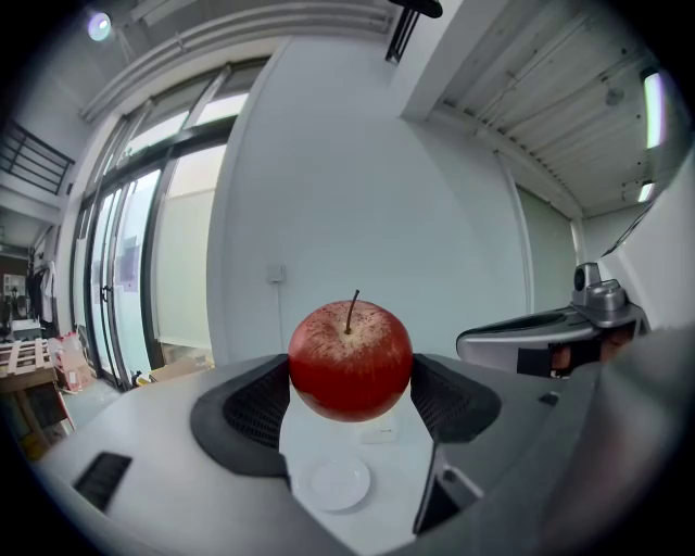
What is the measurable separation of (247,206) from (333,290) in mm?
612

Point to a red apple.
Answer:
[350,362]

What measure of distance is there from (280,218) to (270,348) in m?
0.624

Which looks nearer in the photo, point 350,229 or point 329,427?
point 329,427

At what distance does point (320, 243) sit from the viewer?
760 millimetres

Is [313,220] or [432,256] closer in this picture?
[313,220]

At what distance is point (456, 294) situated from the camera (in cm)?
85.6

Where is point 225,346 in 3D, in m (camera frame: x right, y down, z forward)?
(-0.614, 0.352, 0.654)

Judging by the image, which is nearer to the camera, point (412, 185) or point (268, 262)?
point (268, 262)

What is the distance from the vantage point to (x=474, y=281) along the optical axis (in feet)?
2.908

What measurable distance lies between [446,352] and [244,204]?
136.4 centimetres

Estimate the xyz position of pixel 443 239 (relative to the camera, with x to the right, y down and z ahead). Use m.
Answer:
(0.543, -0.211, 0.865)

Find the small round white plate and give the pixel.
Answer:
(339,483)

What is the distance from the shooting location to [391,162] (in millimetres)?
845

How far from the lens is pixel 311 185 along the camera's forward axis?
766 millimetres

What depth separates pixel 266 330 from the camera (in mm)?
701

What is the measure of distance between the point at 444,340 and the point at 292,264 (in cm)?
91.4

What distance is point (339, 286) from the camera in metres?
0.761

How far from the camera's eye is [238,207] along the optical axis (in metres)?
0.705
